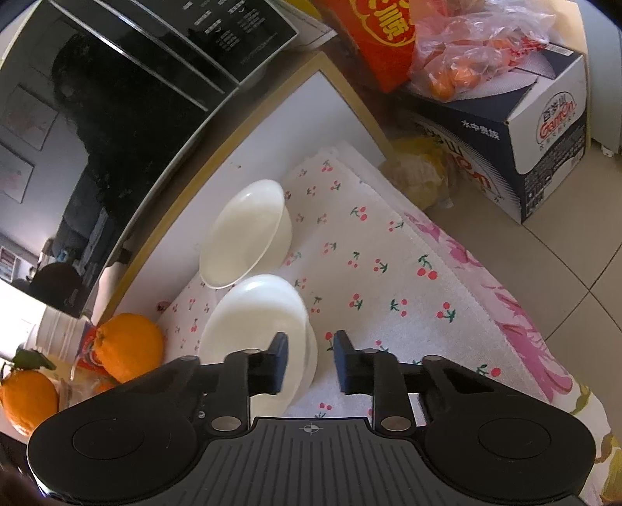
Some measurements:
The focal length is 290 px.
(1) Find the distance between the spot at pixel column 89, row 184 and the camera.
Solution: The spot at pixel column 89, row 184 sits about 22.4 centimeters away.
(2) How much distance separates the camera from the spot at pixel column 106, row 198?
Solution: Close to 24.2 centimeters.
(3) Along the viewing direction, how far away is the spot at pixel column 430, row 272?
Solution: About 17.3 centimeters.
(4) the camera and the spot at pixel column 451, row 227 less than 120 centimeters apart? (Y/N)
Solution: Y
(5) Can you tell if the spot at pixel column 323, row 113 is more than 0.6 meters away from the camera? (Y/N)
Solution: N
